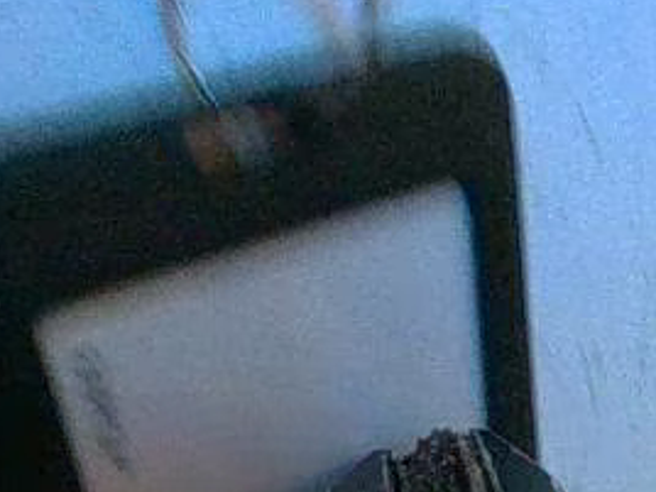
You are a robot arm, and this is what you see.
The photo places the spot at (79, 182) at a depth of ninety-two millimetres.
The black rectangular key tag located at (263, 297) has a depth from the camera of one hundred one millimetres.
Seen from the camera, the spot at (407, 15) lies at a depth of one hundred nine millimetres.
A string stretched from the black rectangular key tag located at (263, 297) to the spot at (586, 42) would measure fifty-three millimetres.
The straight-line distance between the spot at (275, 148) and the spot at (15, 123) is twenty-five millimetres.
From the viewpoint of this photo, the spot at (15, 123) is ninety-four millimetres away.
From the viewpoint of this photo, the spot at (275, 148) is ninety-nine millimetres away.
